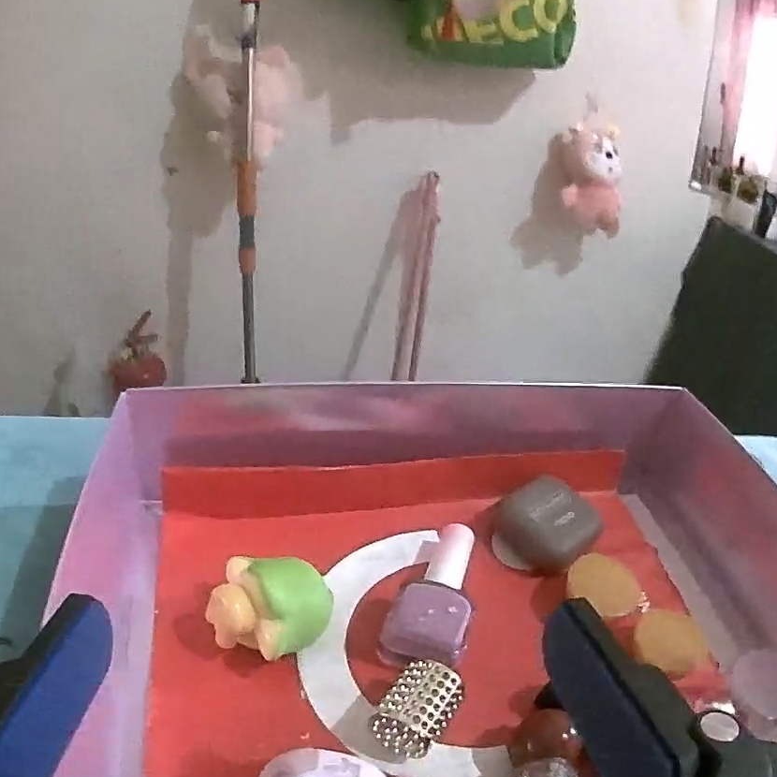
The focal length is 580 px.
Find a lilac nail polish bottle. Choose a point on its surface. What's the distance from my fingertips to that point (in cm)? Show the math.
Where the fingertips would meet: pixel (322, 594), depth ≈ 13.1 cm
Lilac nail polish bottle: pixel (430, 617), depth ≈ 22.0 cm
Forward = object depth − fingertip depth = 22.0 − 13.1 = 8.9 cm
Right of the fingertips ≈ 4.3 cm
Down from the fingertips ≈ 3.4 cm
Total distance = √(forward² + right² + down²) = √(8.9² + 4.3² + 3.4²) = 10.5 cm
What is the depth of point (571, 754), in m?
0.17
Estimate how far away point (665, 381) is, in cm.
139.7
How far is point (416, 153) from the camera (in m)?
1.08
